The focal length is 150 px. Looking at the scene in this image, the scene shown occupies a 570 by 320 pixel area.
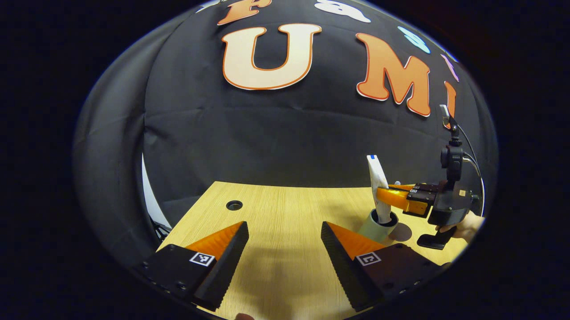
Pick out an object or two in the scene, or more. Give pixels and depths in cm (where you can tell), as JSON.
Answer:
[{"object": "pale cup", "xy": [369, 229], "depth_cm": 24.4}, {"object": "wooden desktop", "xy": [275, 209], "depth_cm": 43.2}, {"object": "white toothpaste tube", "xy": [376, 175], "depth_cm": 21.8}, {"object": "round dark coaster", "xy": [402, 232]}]

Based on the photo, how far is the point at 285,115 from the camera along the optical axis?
39.7 centimetres

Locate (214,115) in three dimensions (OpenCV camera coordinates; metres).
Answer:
(-0.220, -0.167, 0.390)

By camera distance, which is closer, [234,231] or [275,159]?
[234,231]

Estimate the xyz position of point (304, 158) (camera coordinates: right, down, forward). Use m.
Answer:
(0.067, -0.013, 0.477)

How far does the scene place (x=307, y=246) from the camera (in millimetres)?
294

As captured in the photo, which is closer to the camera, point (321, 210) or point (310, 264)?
point (310, 264)

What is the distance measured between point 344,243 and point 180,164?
60.5 centimetres

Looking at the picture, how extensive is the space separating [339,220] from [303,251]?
171mm

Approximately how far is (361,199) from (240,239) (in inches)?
20.20

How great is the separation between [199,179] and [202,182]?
2.0cm

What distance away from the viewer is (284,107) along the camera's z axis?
383mm

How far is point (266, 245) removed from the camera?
294 millimetres

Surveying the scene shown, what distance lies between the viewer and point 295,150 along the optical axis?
0.46 m

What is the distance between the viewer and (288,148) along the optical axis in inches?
17.97

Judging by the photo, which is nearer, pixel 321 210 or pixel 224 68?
pixel 224 68

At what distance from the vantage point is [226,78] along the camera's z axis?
328 millimetres

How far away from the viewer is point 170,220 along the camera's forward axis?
0.39 m
